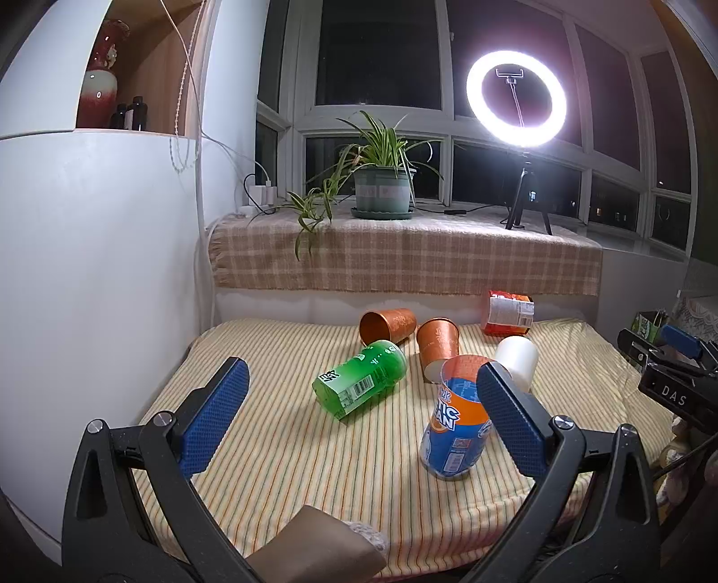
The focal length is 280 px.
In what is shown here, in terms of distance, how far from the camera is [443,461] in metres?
0.209

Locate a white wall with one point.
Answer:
[90, 268]

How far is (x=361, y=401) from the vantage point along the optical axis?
12.06 inches

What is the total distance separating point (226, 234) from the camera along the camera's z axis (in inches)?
19.86

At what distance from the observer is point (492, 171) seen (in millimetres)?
1133

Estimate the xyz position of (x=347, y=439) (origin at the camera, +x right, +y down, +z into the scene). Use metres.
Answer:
(-0.015, 0.177, 0.279)

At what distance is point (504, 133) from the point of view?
1.667 feet

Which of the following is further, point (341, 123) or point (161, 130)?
point (341, 123)

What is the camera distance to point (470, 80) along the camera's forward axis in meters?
0.485

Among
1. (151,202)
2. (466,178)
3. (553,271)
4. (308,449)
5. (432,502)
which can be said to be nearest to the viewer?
(432,502)

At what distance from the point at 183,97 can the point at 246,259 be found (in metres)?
0.376

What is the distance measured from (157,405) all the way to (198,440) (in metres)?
0.353

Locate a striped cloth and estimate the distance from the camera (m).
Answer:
(278, 448), 0.260 m

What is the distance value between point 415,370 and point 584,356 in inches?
13.27

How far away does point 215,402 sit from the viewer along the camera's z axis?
7.7 centimetres

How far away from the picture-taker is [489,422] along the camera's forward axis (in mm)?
191

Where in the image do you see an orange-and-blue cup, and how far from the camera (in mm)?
(456, 425), 194 mm

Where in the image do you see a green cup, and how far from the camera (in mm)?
[361, 385], 308 mm

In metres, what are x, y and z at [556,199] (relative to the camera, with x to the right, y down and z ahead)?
(1.061, -0.461, 1.171)

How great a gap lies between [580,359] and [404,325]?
34.4 cm

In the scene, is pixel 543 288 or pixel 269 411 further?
pixel 543 288
